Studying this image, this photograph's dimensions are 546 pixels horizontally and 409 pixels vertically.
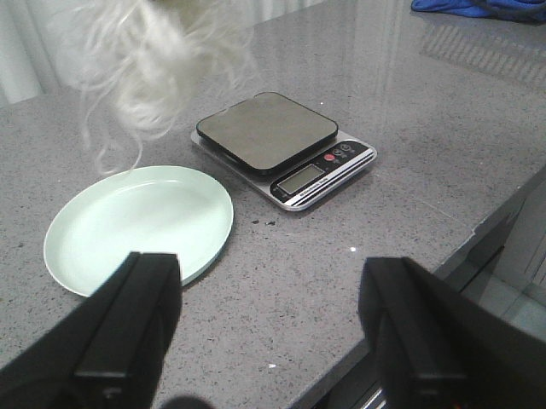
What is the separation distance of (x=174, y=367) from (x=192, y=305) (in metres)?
0.055

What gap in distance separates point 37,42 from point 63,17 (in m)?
0.063

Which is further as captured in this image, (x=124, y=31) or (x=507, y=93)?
(x=507, y=93)

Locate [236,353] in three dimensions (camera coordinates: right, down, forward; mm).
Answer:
(-29, 132, 330)

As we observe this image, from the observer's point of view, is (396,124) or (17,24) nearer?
(396,124)

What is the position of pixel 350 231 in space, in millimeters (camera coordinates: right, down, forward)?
(77, 46, 424)

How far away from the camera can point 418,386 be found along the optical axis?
0.075m

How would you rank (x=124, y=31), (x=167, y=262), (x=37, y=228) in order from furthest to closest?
1. (x=37, y=228)
2. (x=124, y=31)
3. (x=167, y=262)

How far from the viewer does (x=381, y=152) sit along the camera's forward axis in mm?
528

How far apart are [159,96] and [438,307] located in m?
0.291

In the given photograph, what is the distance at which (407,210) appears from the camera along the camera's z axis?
44.4 cm

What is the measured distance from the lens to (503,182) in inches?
18.49

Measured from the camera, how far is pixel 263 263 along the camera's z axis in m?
0.397

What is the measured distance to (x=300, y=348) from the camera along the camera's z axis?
12.97 inches

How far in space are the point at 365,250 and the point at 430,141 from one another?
214 mm

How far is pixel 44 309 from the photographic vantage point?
0.371 m

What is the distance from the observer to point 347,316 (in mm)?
350

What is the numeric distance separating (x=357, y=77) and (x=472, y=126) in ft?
0.686

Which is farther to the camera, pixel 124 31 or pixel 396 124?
pixel 396 124

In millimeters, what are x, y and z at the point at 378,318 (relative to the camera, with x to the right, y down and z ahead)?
(24, 30, 95)

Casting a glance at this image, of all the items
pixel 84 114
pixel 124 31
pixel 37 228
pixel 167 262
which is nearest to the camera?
pixel 167 262

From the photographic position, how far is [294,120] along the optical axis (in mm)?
529

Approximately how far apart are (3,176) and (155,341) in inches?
21.52
